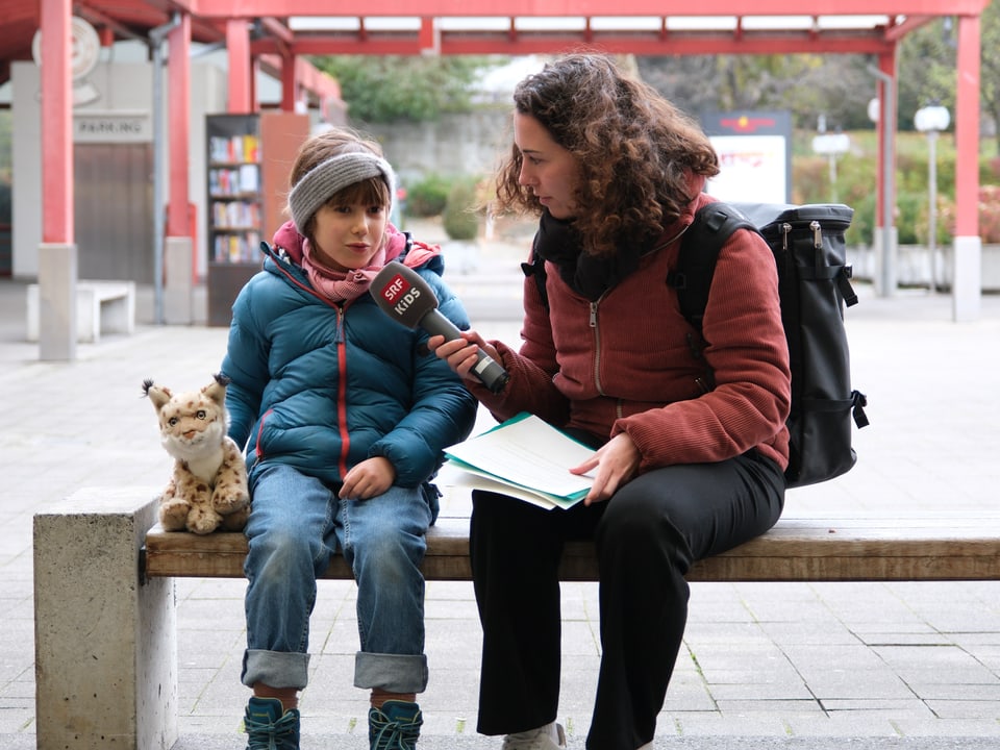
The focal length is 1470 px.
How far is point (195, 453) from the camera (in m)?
3.166
